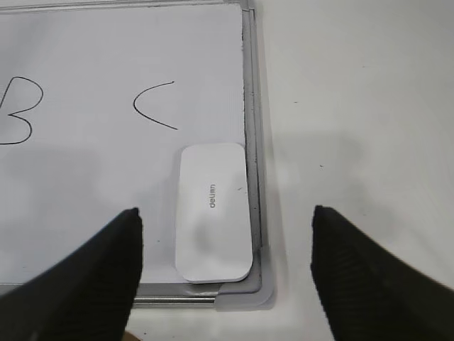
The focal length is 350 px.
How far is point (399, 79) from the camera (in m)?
0.41
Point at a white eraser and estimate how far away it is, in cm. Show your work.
Pixel: (212, 212)
Endpoints: (176, 214), (248, 211)
Size in pixels = √((248 - 176)² + (214 - 211)²) = 72 px
Actual size ≈ 5.8 cm
Distance from the camera = focal length · actual size / size in pixels = 350 · 5.8 / 72 = 28.2 cm
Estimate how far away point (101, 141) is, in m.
0.37
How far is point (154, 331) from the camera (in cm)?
26.7
